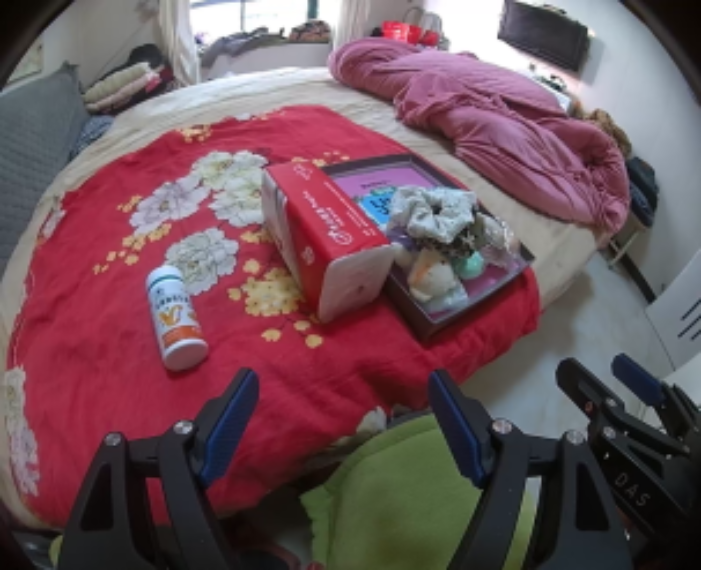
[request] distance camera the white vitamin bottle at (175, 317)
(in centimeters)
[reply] approximately 22.0 cm
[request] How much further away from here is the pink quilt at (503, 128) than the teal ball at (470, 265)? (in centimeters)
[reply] approximately 15.7 cm
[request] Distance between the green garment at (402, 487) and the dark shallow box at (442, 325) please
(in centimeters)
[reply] approximately 16.4 cm
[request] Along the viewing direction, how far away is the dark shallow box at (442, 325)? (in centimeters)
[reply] approximately 26.9 cm
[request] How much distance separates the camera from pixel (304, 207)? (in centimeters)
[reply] approximately 25.0 cm
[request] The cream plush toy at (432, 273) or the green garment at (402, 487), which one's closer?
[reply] the green garment
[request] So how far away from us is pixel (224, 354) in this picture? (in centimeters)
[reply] approximately 24.1 cm
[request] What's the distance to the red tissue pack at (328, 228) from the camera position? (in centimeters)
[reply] approximately 23.5 cm
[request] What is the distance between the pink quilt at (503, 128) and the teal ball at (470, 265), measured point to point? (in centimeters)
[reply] approximately 43.6 cm
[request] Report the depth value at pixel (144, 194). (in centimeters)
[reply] approximately 39.5 cm
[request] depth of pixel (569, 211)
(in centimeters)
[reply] approximately 45.5 cm
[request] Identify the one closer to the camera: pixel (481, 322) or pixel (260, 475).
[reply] pixel (260, 475)
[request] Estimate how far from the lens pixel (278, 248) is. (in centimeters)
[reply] approximately 31.4 cm
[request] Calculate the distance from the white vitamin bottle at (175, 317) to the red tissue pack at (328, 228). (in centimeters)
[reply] approximately 16.7 cm
